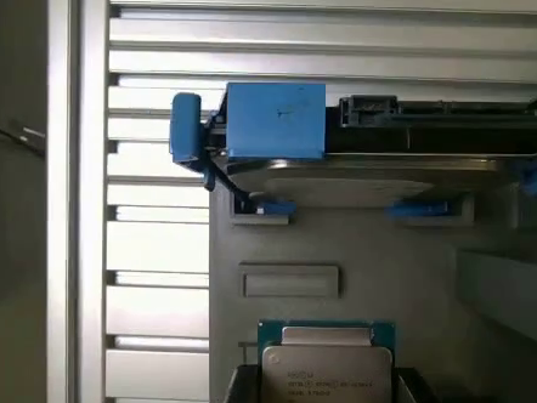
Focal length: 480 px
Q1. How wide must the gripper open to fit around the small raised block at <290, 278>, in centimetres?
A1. 2.0 centimetres, roughly.

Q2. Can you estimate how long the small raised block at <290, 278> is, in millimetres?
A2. Around 56 millimetres long.

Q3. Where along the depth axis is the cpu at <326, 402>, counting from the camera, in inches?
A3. I'd estimate 5.7 inches.

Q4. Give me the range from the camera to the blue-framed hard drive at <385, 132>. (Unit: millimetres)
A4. Roughly 129 millimetres.

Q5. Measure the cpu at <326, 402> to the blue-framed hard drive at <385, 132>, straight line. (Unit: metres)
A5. Roughly 0.081 metres.

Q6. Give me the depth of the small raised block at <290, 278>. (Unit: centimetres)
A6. Around 27.0 centimetres.

